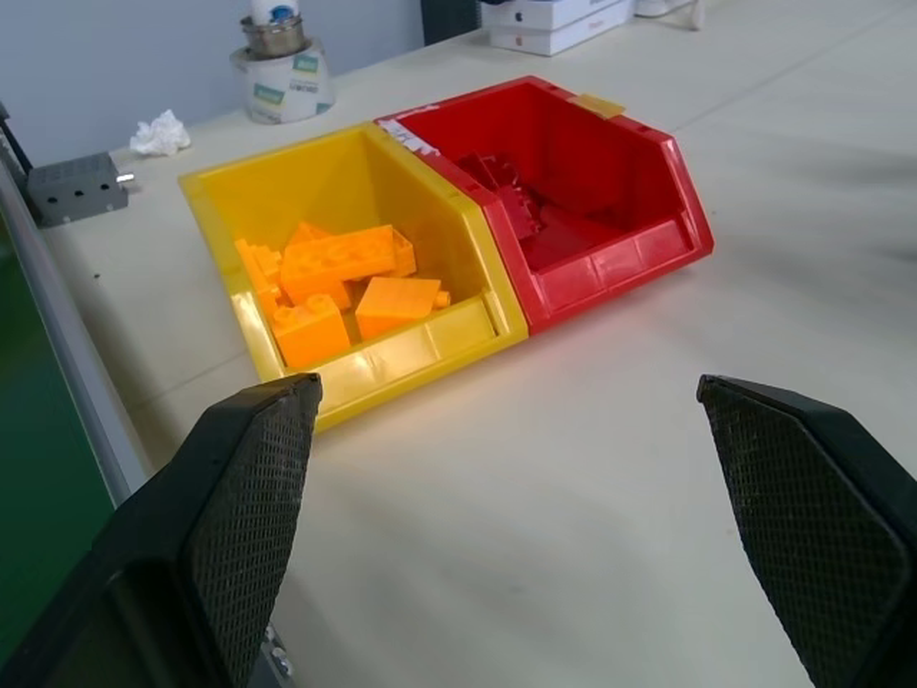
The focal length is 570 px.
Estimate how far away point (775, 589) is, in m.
0.079
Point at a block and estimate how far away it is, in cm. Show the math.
Pixel: (396, 301)
Edges: (356, 314), (441, 282)
Size in the image = √((441 - 356)² + (314 - 282)²) = 91 px
Actual size ≈ 4.5 cm
Distance from the camera = focal length × actual size / size in the image = 570 × 4.5 / 91 = 28.2 cm
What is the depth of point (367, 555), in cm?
21.3
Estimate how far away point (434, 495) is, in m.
0.231
